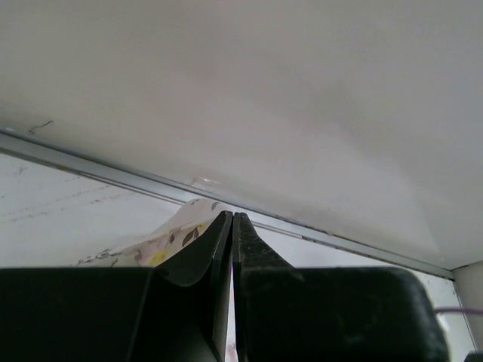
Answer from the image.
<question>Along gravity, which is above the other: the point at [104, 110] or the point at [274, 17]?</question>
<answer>The point at [274, 17]</answer>
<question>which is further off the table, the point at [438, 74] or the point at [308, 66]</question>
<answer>The point at [438, 74]</answer>
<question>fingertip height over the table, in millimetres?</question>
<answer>About 304 mm</answer>
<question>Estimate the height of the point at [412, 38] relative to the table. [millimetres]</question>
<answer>About 365 mm</answer>
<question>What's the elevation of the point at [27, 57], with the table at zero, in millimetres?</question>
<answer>About 140 mm</answer>
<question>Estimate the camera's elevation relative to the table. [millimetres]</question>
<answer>About 423 mm</answer>
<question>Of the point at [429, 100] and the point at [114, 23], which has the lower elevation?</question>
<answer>The point at [114, 23]</answer>
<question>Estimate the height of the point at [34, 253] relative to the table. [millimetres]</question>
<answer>About 0 mm</answer>
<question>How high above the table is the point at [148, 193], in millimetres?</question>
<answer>About 0 mm</answer>
